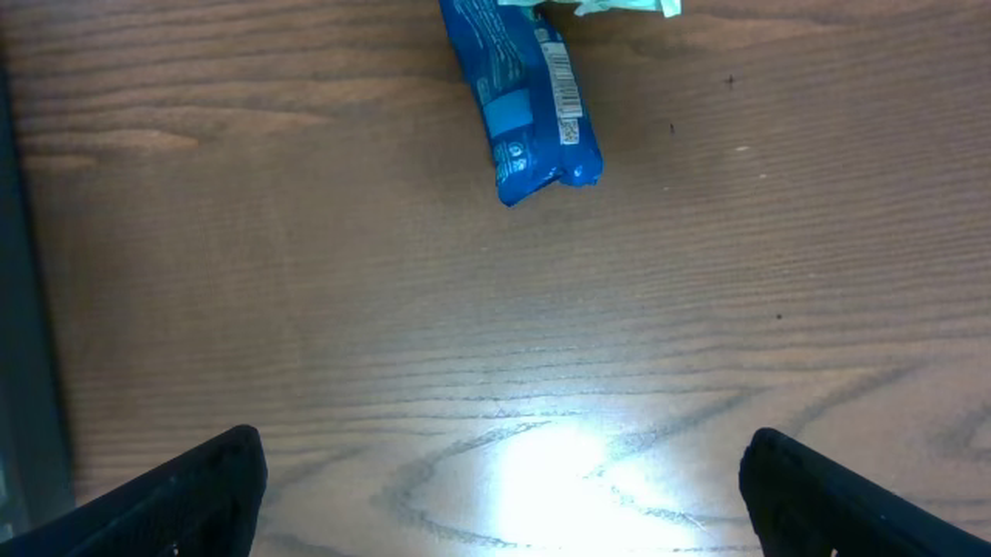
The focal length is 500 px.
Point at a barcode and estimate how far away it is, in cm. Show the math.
Position in the image: (555, 54)
Edge pixels: (553, 42), (571, 116)
Size in pixels = √((571 − 553)² + (116 − 42)²) = 76 px
Physical size ≈ 3.5 cm
Distance = focal length × physical size / size in pixels = 500 × 3.5 / 76 = 23.0 cm
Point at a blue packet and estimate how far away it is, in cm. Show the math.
Position in the image: (511, 48)
Edge pixels: (477, 104), (573, 74)
Size in pixels = √((573 − 477)² + (104 − 74)²) = 101 px
Physical size ≈ 4.7 cm
Distance = focal length × physical size / size in pixels = 500 × 4.7 / 101 = 23.3 cm
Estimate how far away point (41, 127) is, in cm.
27.7
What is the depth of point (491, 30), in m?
0.23
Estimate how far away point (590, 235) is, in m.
0.27
